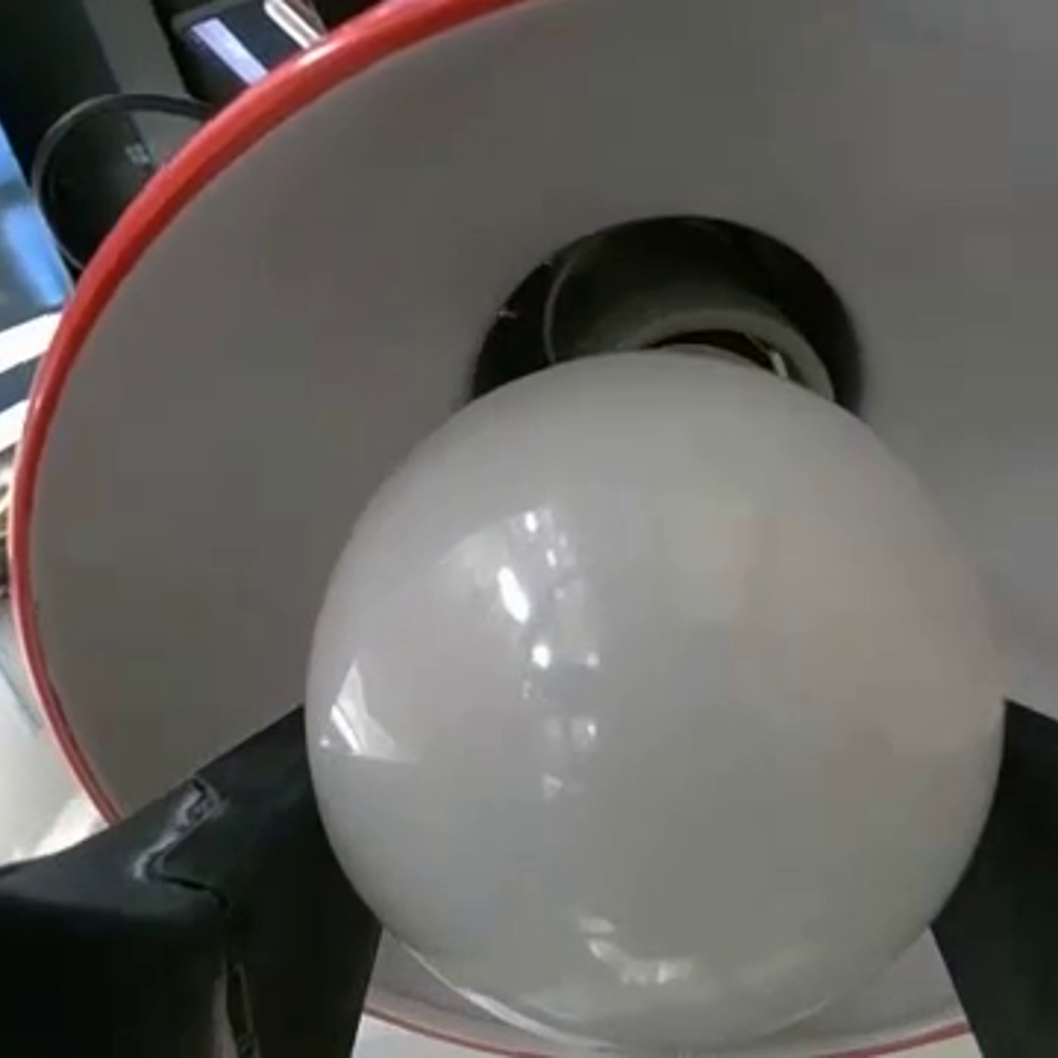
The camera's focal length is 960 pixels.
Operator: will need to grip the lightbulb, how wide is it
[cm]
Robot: 5.5 centimeters
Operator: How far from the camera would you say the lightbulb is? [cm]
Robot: 6.5 centimeters
